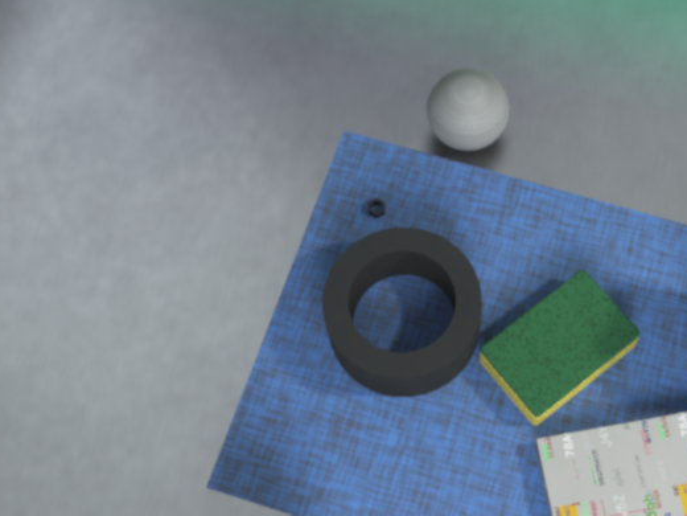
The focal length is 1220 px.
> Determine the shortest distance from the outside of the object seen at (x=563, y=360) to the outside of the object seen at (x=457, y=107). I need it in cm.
12
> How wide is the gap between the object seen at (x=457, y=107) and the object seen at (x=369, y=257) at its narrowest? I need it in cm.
8
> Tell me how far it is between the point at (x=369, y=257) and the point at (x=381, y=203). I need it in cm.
7
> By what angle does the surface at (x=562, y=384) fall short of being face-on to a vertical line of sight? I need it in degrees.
1
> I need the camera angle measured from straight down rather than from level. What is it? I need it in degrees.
22
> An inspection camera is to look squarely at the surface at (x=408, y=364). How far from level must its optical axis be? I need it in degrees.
90
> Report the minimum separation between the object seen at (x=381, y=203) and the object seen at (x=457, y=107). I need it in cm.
6
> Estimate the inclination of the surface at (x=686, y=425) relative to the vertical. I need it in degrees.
90
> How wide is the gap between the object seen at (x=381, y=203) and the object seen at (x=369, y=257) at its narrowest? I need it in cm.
3
